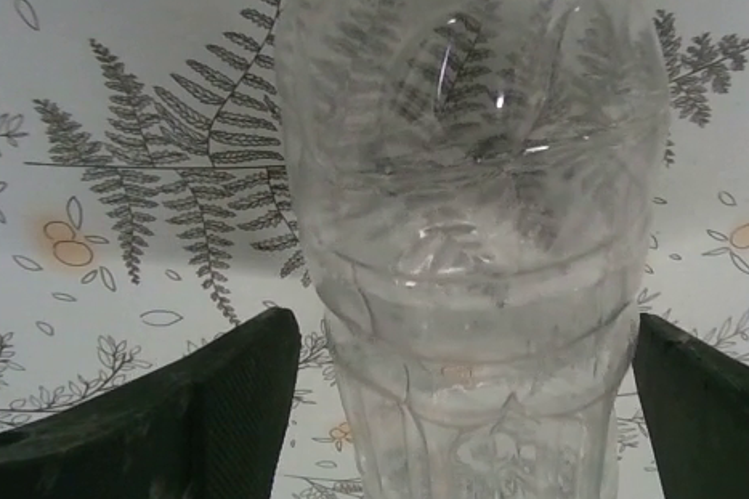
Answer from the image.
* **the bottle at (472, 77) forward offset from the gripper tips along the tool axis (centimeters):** 3.2
